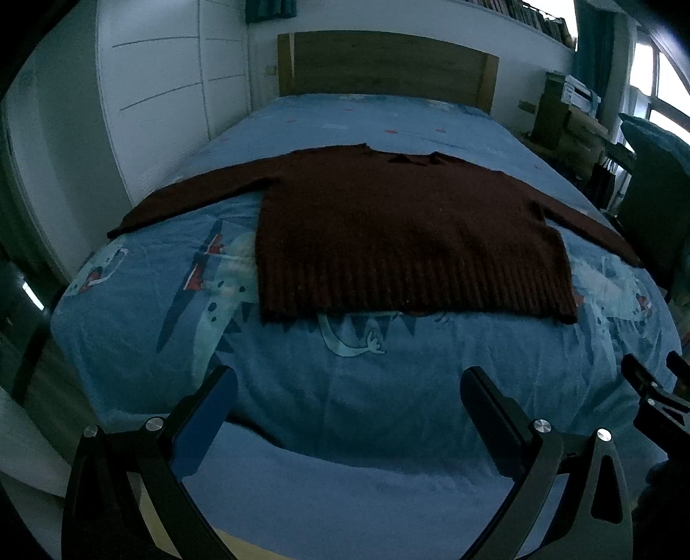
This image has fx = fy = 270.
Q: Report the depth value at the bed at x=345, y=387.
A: Approximately 22.2 cm.
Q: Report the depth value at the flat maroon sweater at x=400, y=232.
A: Approximately 32.3 cm.
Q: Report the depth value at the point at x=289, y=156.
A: Approximately 51.2 cm.
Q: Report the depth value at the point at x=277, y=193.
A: Approximately 39.4 cm.
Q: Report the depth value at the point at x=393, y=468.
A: Approximately 18.4 cm.
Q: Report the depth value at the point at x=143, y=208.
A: Approximately 43.3 cm.
